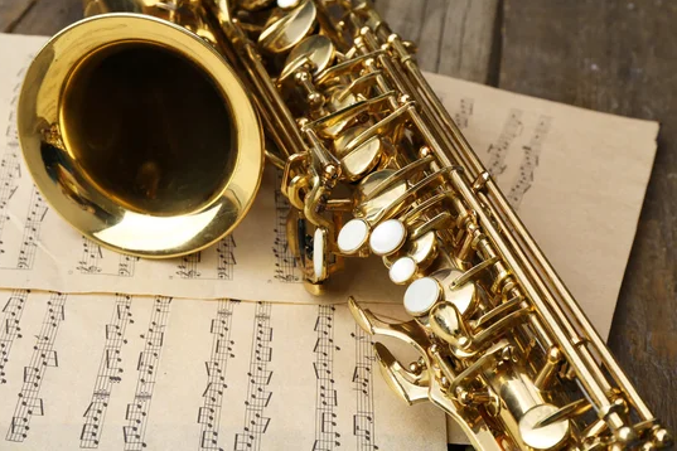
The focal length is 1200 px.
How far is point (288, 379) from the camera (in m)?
0.537
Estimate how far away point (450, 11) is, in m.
0.693
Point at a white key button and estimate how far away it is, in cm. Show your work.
Location: (319, 253)
Opposite edges: (319, 227), (319, 280)
Apparent span = 280 - 227 = 53 px
True span ≈ 2.4 cm
Distance from the camera = focal length · true span / apparent span = 1200 · 2.4 / 53 = 54.3 cm
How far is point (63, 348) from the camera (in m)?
0.541
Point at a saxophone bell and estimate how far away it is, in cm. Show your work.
Location: (140, 135)
Opposite edges: (47, 44), (233, 226)
Apparent span = √((233 - 47)² + (226 - 44)²) = 260 px
True span ≈ 12.2 cm
Distance from the camera = focal length · true span / apparent span = 1200 · 12.2 / 260 = 56.3 cm
